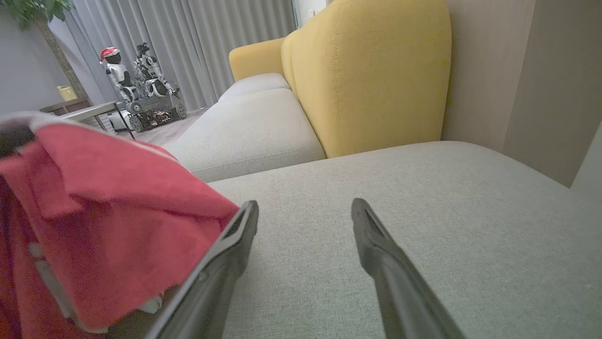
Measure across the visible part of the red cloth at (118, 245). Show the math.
Real size: about 14.2 cm
Edge pixels: (118, 138), (118, 318)
Size in pixels = 318 - 138 = 180 px
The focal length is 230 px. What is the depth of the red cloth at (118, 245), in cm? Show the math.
Distance = focal length * real size / size in pixels = 230 * 14.2 / 180 = 18.1 cm
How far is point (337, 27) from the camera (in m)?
0.498
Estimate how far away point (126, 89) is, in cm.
308.1
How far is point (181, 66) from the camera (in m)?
3.360
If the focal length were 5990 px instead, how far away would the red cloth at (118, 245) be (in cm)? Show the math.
Distance = focal length * real size / size in pixels = 5990 * 14.2 / 180 = 472.5 cm
